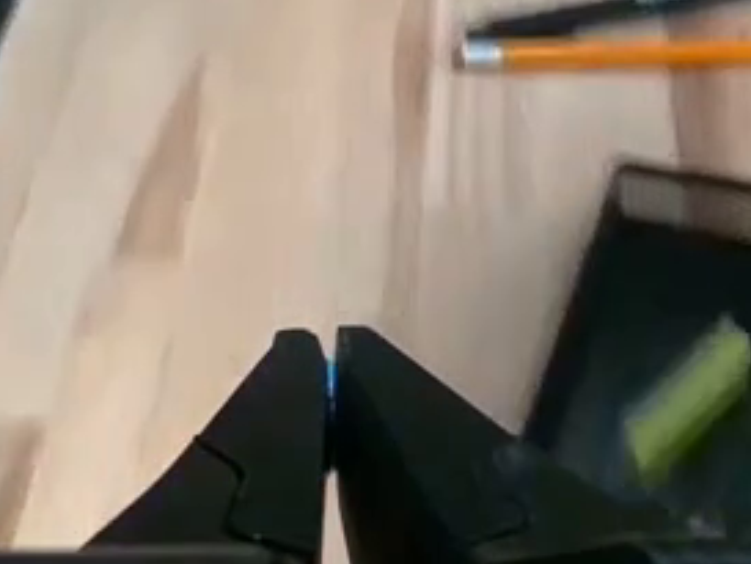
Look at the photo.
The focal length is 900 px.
Input: In the real world, how long is the yellow eraser at x=702, y=389, in centimeters? Leave out the unit.
Output: 5.0
Input: Please report the distance between the lens and the yellow eraser at x=702, y=389. (in centimeters) Leave out the unit.
Output: 25.7
